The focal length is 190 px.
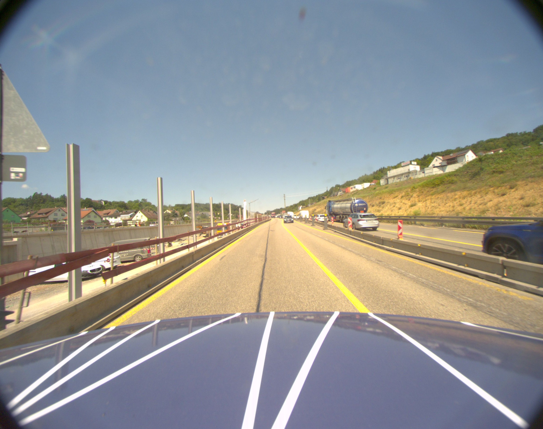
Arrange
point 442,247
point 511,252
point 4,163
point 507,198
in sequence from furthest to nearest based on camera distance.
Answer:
point 507,198 → point 442,247 → point 511,252 → point 4,163

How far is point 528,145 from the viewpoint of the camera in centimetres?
2374

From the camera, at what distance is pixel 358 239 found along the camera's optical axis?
10467mm

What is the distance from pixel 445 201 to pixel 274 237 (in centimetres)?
2270

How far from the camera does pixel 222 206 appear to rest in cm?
2637

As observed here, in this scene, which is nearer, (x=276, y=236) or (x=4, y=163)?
(x=4, y=163)

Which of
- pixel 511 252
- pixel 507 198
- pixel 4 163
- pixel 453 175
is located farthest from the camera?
pixel 453 175

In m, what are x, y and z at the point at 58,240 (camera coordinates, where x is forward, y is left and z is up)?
(24.88, 27.95, -3.09)

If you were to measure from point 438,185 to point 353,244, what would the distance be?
28.2m

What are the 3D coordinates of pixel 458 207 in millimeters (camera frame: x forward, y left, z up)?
(19860, -19372, 934)

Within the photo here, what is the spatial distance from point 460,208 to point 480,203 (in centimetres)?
172

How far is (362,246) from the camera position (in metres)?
9.10

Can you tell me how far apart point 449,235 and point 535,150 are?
83.2 feet

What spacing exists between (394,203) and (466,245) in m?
29.8

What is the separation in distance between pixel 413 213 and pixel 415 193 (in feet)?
33.6

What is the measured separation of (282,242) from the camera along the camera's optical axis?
37.7ft

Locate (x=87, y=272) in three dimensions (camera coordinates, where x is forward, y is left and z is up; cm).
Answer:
(338, 328, -99)

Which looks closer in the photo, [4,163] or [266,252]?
[4,163]

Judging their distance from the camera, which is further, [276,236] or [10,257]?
[10,257]

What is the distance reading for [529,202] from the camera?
14119mm

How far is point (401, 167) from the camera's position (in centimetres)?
7600

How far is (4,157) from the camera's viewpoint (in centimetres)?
226

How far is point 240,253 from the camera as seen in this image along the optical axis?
872cm
